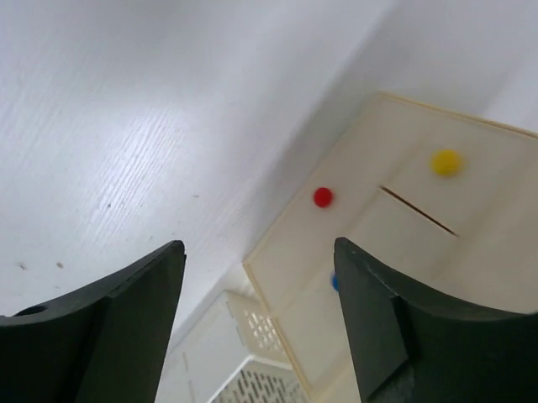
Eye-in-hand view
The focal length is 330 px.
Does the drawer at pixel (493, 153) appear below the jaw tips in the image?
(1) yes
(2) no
(2)
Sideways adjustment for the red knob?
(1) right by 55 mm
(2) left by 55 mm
(1)
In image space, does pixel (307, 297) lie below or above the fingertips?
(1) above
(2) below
(2)
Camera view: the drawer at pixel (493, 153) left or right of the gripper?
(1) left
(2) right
(2)
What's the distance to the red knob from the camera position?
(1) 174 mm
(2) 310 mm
(2)
